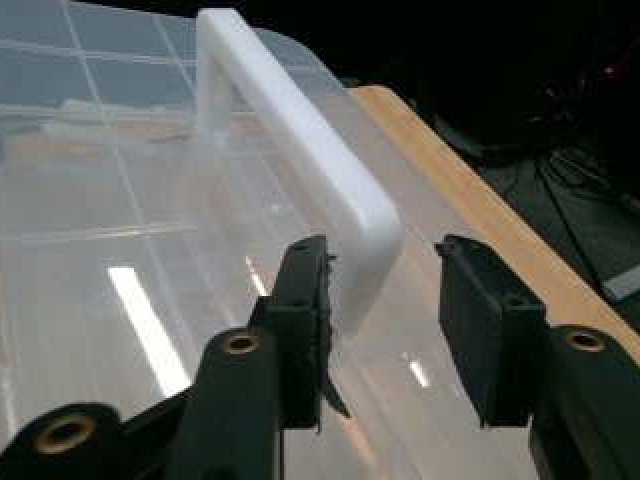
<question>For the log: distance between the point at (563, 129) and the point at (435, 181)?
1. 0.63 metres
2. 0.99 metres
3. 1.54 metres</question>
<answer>3.</answer>
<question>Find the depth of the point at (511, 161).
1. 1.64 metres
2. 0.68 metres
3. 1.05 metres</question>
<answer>1.</answer>
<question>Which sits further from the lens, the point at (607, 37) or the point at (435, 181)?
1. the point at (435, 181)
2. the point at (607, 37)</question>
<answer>2.</answer>
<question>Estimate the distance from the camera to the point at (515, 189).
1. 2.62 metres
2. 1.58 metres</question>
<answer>2.</answer>
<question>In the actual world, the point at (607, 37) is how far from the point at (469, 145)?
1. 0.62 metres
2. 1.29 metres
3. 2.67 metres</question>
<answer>1.</answer>
